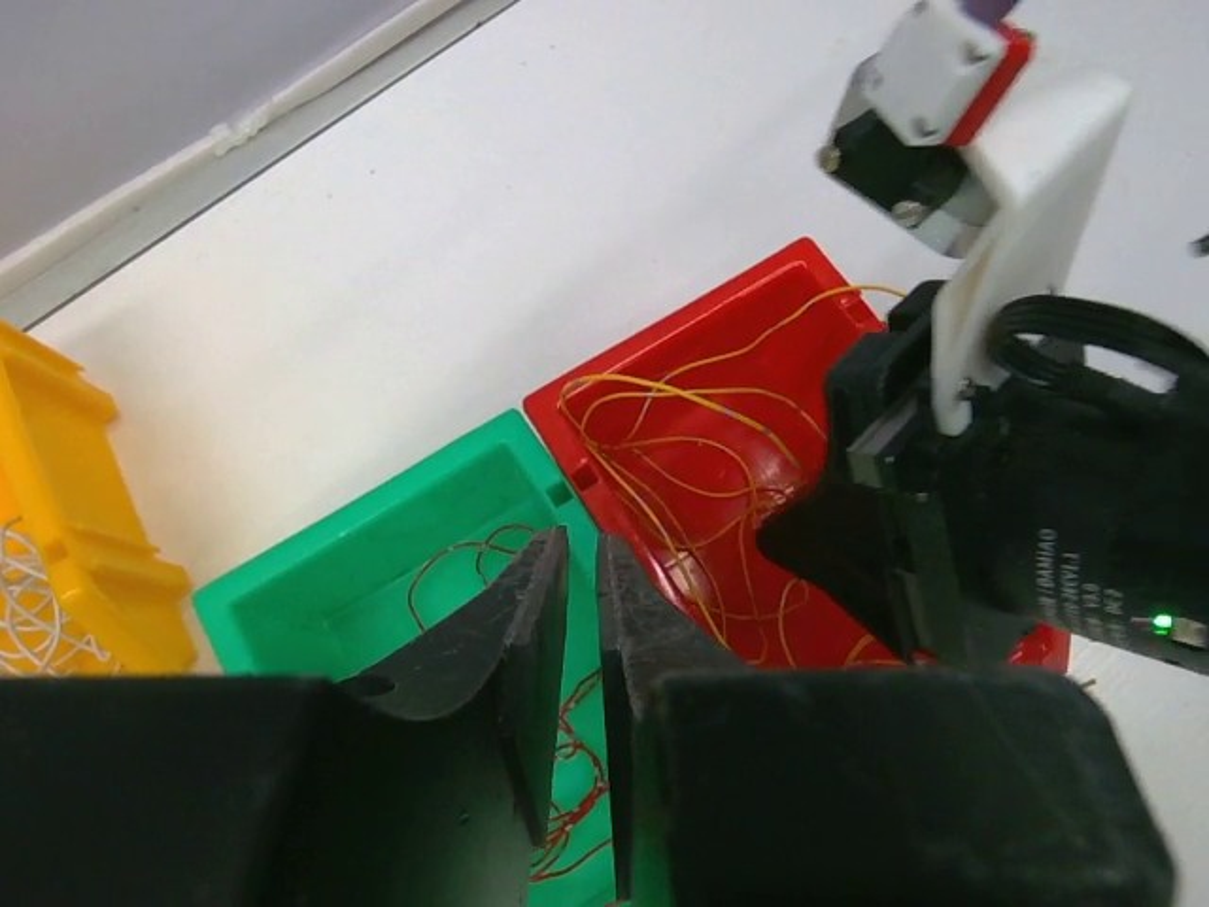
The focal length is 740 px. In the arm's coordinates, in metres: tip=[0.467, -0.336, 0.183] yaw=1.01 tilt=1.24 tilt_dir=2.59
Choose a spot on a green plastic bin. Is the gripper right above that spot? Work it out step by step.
Green plastic bin: at (316, 605)
Where the gripper would land: (605, 639)
Offset right in the image ≈ -0.107 m
Offset up in the image ≈ 0.010 m
Image right, in the arm's axes = (cos(yaw), sin(yaw)) = (cos(1.01), sin(1.01)) = (0.532, 0.847)
Image up, in the arm's axes = (-sin(yaw), cos(yaw)) = (-0.847, 0.532)
Move = offset right × image right + offset up × image up = -0.107 × (0.532, 0.847) + 0.010 × (-0.847, 0.532) = (-0.065, -0.085) m
Target = tip + move = (0.467, -0.336) + (-0.065, -0.085) = (0.402, -0.421) m
Length of the move = √((-0.065)² + (-0.085)²) = 0.107 m
Lined up (within 0.02 m)? 0.107 ≥ 0.02, so no
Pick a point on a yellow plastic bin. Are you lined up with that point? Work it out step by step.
Yellow plastic bin: at (89, 605)
Where the gripper would land: (605, 639)
Offset right in the image ≈ -0.164 m
Offset up in the image ≈ 0.003 m
Image right, in the arm's axes = (cos(yaw), sin(yaw)) = (cos(1.01), sin(1.01)) = (0.532, 0.847)
Image up, in the arm's axes = (-sin(yaw), cos(yaw)) = (-0.847, 0.532)
Move = offset right × image right + offset up × image up = -0.164 × (0.532, 0.847) + 0.003 × (-0.847, 0.532) = (-0.090, -0.137) m
Target = tip + move = (0.467, -0.336) + (-0.090, -0.137) = (0.377, -0.473) m
Length of the move = √((-0.090)² + (-0.137)²) = 0.164 m
Lined up (within 0.02 m)? 0.164 ≥ 0.02, so no
